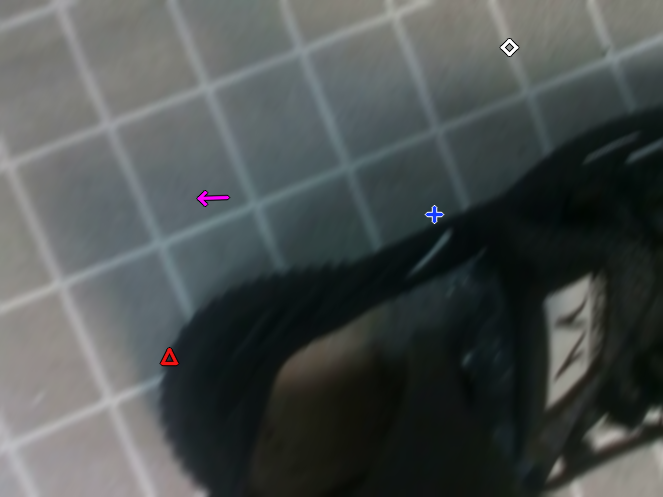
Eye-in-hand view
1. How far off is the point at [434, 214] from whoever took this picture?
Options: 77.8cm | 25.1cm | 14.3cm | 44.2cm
25.1cm
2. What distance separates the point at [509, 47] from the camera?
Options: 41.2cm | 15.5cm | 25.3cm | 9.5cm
25.3cm
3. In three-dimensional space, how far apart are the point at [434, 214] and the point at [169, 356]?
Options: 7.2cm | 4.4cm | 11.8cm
11.8cm
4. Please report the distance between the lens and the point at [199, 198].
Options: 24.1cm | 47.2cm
24.1cm
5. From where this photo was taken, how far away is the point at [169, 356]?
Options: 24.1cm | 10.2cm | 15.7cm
24.1cm
